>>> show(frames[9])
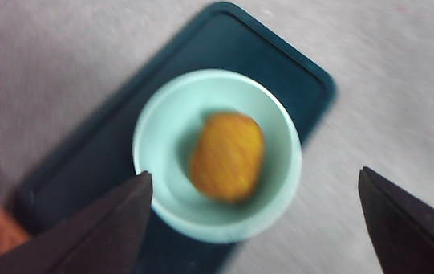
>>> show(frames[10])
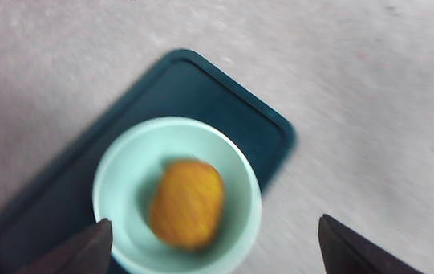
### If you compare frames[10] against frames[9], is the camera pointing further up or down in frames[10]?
up

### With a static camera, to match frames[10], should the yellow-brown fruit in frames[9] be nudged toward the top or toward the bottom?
toward the bottom

